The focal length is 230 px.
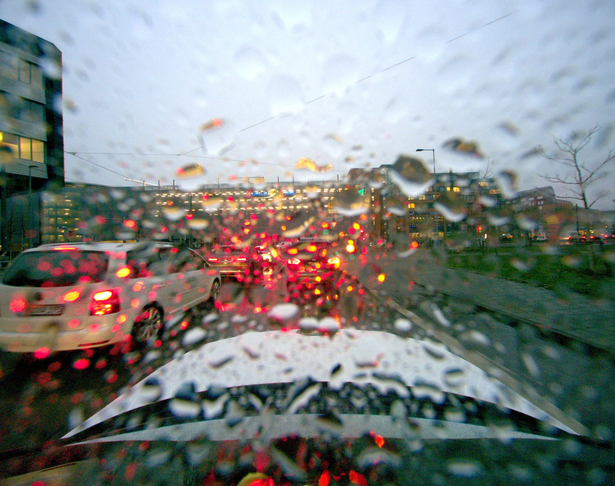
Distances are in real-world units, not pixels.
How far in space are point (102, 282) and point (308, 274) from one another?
498 cm

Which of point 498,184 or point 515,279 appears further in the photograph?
point 498,184

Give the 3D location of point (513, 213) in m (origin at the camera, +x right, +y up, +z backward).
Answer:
(29.28, 4.01, -33.48)

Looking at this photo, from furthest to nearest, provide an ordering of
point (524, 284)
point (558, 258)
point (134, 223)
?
point (134, 223) > point (558, 258) > point (524, 284)

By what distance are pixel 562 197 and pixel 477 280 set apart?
185 inches

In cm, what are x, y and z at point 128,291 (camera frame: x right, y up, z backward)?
(-262, -69, -328)

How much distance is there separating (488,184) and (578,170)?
5990mm

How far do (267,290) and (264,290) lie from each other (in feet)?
1.64

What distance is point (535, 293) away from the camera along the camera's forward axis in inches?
229

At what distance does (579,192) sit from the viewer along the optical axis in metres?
8.03

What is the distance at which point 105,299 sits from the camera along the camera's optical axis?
3.10 meters

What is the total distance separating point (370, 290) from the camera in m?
7.54

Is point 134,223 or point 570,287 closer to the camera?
point 570,287

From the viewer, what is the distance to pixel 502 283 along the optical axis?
7093 mm

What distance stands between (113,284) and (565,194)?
1331 cm

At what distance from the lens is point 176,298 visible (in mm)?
4431

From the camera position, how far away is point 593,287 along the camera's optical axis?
5837 mm

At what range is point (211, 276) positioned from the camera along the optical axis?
5933 mm

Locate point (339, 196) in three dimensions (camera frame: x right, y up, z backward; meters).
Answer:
(3.19, 5.21, -26.87)

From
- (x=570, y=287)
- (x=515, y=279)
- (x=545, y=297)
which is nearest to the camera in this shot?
(x=545, y=297)

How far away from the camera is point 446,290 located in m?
6.90

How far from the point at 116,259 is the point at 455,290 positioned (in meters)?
7.87

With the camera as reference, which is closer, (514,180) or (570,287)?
(570,287)
